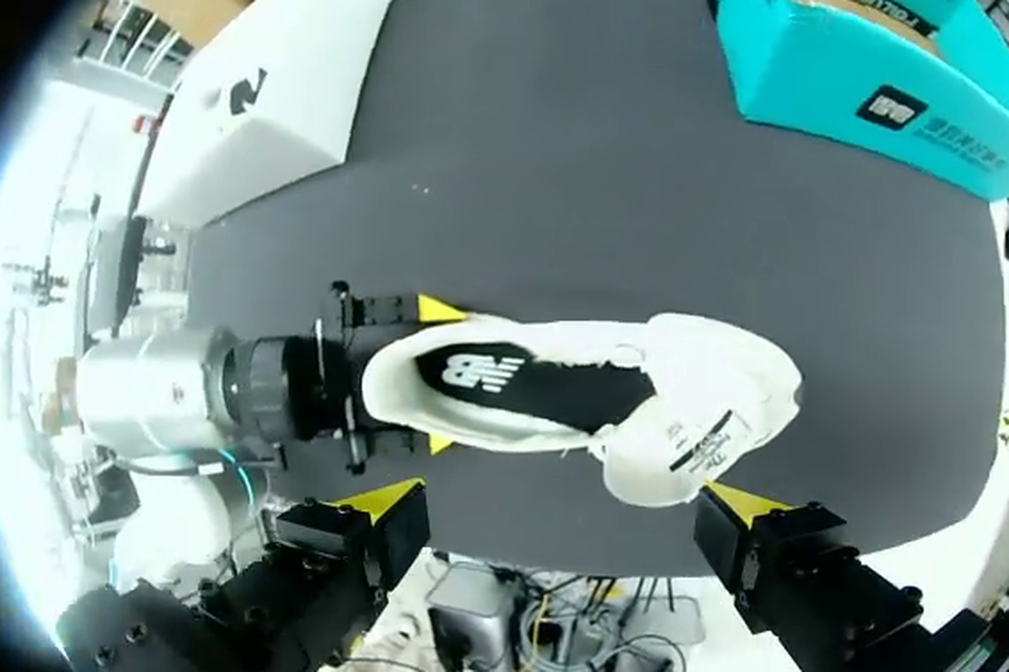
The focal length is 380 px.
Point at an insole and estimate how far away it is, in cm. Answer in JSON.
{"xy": [587, 398], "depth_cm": 26.0}
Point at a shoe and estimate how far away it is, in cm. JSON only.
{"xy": [512, 398], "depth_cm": 26.8}
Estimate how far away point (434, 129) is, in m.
0.307
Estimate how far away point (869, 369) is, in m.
0.253
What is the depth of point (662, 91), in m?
0.272
